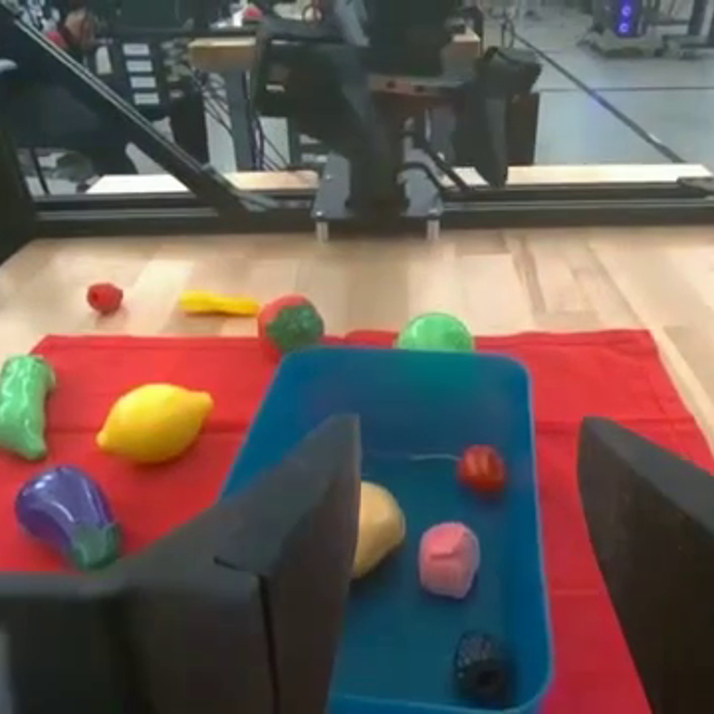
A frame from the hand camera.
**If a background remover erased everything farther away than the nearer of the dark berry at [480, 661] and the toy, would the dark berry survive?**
Yes.

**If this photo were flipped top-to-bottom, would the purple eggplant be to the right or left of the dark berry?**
Left.

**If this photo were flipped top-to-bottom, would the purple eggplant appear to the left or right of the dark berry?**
Left.

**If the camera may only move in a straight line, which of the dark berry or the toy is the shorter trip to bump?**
The dark berry.

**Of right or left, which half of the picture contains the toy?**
Left.

